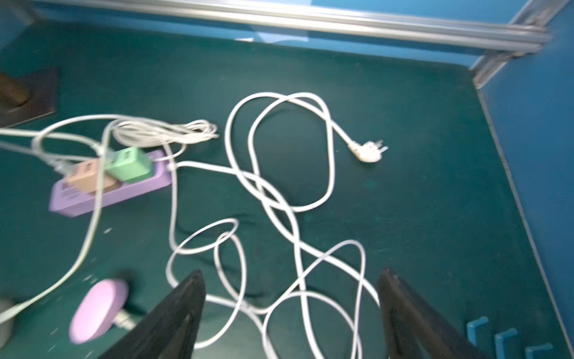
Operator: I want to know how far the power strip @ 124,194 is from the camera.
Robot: Approximately 0.319m.
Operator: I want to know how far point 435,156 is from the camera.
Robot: Approximately 0.376m.
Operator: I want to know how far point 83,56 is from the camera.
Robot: Approximately 0.490m.
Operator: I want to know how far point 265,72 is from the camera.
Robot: Approximately 0.469m.
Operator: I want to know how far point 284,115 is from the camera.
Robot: Approximately 0.412m.
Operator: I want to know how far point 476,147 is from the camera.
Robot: Approximately 0.387m.
